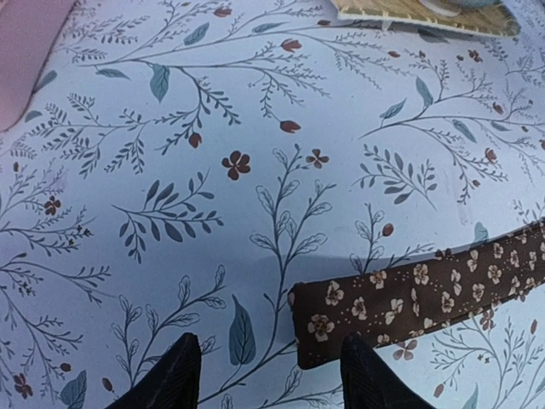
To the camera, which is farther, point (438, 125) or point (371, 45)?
point (371, 45)

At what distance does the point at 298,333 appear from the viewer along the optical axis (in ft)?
0.36

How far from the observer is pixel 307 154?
0.535ft

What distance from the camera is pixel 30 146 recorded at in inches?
6.81

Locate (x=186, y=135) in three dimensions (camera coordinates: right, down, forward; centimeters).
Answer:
(-5.1, -3.9, 16.9)

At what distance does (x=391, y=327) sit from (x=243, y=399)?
3.15 inches

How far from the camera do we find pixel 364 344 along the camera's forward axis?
81 millimetres

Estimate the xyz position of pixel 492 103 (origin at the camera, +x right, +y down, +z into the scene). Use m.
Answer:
(0.180, -0.078, 0.178)

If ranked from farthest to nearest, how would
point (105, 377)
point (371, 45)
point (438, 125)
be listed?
point (371, 45) > point (438, 125) > point (105, 377)

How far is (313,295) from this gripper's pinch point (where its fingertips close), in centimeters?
3.0

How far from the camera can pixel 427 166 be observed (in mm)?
160

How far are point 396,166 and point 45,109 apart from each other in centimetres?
26.8

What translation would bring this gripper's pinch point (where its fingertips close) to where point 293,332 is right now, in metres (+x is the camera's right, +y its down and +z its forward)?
(0.011, 0.013, 0.038)

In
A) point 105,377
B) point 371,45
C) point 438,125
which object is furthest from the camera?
point 371,45

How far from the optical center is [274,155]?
0.535 feet

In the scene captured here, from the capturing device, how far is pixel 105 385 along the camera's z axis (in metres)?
0.12

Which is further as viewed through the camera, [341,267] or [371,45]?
[371,45]

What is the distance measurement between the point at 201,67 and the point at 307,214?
0.418ft

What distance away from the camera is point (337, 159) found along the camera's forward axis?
16.2 centimetres

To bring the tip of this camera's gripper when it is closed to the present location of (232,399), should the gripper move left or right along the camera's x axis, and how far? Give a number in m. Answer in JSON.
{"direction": "left", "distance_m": 0.019}

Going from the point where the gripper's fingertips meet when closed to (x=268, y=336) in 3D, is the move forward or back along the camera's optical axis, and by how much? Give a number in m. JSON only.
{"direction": "forward", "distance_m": 0.038}

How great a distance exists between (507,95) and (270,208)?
22.8 centimetres

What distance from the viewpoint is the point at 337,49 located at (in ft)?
0.63

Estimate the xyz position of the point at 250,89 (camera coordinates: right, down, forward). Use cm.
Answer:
(-1.2, -7.2, 18.0)

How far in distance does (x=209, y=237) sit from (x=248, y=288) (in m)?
0.03

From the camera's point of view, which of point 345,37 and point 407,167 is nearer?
point 407,167

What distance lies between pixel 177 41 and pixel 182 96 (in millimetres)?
62
